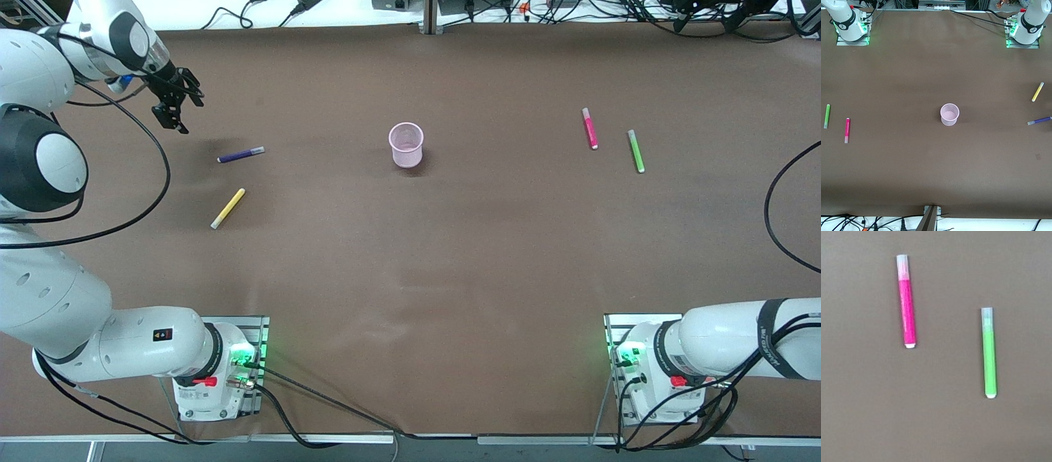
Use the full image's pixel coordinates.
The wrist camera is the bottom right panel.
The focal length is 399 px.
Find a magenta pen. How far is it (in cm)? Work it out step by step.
Pixel: (906, 301)
Edges: (901, 254), (911, 348)
Span in pixels = sqrt((911 - 901)^2 + (348 - 254)^2) = 95 px
Actual span ≈ 13.5 cm
Depth = focal length * actual span / span in pixels = 399 * 13.5 / 95 = 56.7 cm
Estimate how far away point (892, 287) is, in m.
0.58
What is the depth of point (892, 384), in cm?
59.7
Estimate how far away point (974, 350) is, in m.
0.58
